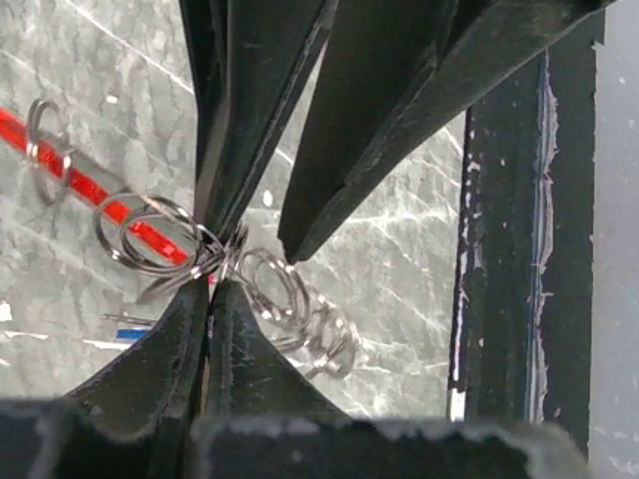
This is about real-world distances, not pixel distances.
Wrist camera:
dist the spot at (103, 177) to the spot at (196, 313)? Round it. 20 cm.
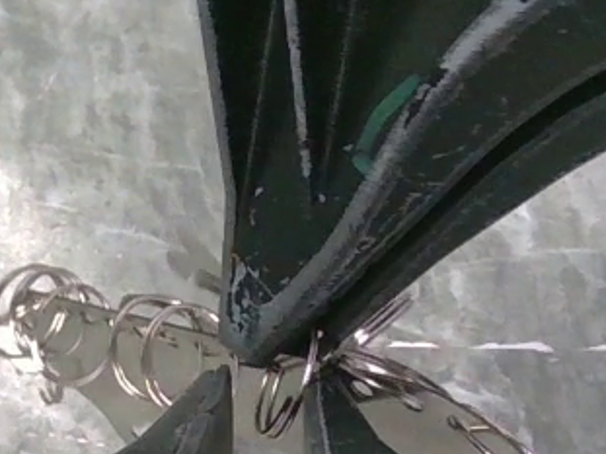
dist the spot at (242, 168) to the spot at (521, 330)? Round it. 18 cm.
